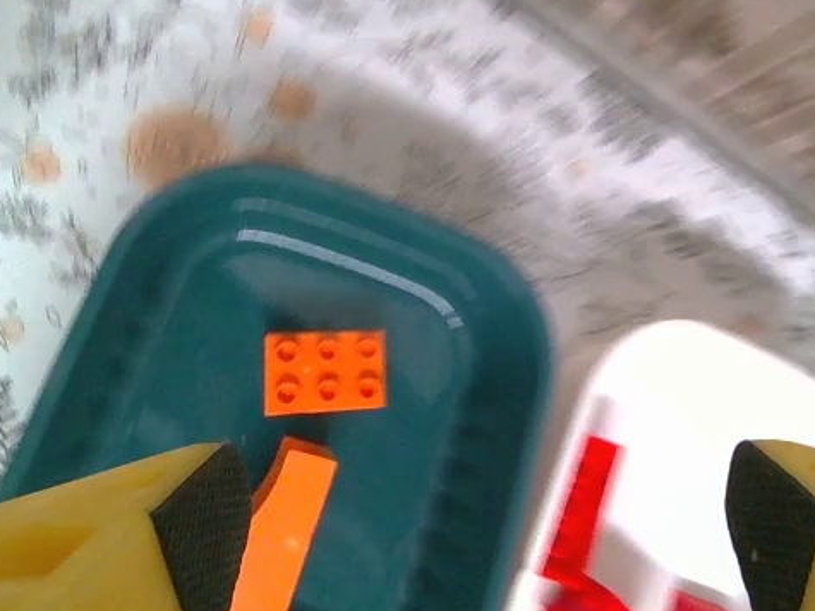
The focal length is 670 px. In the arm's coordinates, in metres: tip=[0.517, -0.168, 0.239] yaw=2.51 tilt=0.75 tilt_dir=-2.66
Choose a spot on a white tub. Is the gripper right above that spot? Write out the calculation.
White tub: at (736, 392)
Going straight down, the gripper lands at: (307, 408)
Offset right in the picture ≈ 0.211 m
Offset up in the picture ≈ 0.001 m
Picture right, in the arm's axes = (cos(yaw), sin(yaw)) = (cos(2.51), sin(2.51)) = (-0.807, 0.590)
Picture up, in the arm's axes = (-sin(yaw), cos(yaw)) = (-0.590, -0.807)
Move = offset right * picture right + offset up * picture up = 0.211 * (-0.807, 0.590) + 0.001 * (-0.590, -0.807) = (-0.171, 0.124) m
Target = tip + move = (0.517, -0.168) + (-0.171, 0.124) = (0.346, -0.044) m
Length of the move = sqrt((-0.171)^2 + 0.124^2) = 0.211 m
Lined up (within 0.02 m)? 0.211 >= 0.02, so no
